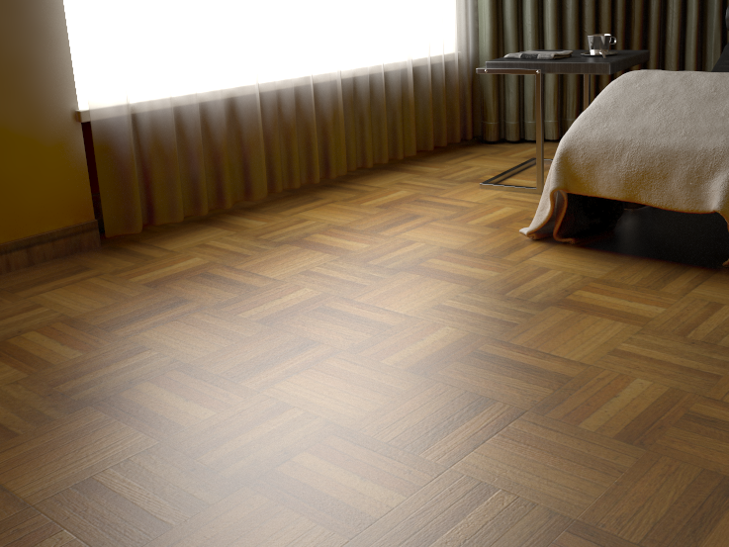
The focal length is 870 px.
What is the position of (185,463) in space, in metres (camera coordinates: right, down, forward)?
(-0.33, 0.35, 1.69)

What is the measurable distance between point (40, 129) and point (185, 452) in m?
1.56

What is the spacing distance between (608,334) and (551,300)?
27 centimetres

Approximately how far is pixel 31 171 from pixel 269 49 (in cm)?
101

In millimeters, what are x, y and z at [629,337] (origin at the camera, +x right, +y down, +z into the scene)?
(636, 154, 2082)

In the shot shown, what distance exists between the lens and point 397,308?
2.36 m

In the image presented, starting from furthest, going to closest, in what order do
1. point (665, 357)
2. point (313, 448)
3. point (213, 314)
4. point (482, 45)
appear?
point (482, 45)
point (213, 314)
point (665, 357)
point (313, 448)

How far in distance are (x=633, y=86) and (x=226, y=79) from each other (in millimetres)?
1491

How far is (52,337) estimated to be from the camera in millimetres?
2327

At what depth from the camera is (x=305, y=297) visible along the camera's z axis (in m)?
2.49

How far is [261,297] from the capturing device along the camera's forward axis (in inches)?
98.9

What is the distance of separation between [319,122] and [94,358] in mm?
1769

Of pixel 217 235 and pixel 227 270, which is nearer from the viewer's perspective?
pixel 227 270

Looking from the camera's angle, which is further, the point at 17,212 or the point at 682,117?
the point at 17,212

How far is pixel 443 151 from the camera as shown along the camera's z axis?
434 centimetres

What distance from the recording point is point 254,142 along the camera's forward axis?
3.37 m

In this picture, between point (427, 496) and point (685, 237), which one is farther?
point (685, 237)

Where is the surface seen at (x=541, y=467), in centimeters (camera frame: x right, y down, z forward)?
(32, 35, 158)

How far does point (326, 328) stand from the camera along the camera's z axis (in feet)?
7.41

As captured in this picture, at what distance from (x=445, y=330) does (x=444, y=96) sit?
7.33 ft

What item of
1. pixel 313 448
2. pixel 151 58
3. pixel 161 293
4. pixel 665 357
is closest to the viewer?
pixel 313 448

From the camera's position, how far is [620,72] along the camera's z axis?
171 inches

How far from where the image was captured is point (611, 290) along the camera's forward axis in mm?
2384
